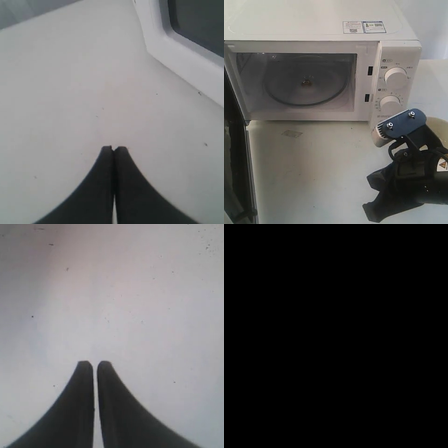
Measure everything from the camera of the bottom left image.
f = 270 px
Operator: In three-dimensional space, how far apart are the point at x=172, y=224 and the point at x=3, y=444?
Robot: 261 millimetres
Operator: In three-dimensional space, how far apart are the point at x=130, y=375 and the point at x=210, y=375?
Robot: 63 millimetres
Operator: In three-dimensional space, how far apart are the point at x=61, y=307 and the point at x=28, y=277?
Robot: 52 millimetres
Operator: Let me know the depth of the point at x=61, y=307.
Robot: 256 millimetres
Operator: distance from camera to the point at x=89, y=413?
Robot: 88 millimetres
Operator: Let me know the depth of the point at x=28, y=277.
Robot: 269 millimetres
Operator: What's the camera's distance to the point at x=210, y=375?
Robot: 226 millimetres
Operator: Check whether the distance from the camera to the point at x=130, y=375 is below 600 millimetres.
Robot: yes
